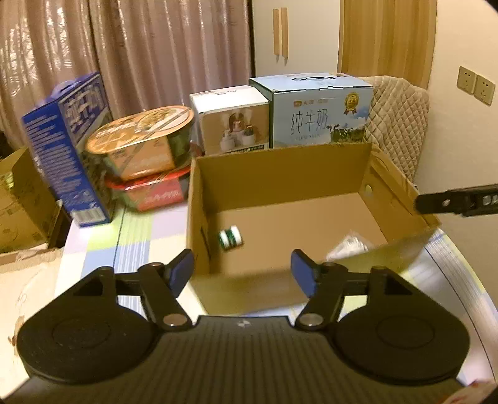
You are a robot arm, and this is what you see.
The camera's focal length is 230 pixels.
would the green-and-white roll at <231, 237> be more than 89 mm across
no
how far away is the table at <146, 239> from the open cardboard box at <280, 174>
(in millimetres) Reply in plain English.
The distance is about 278 mm.
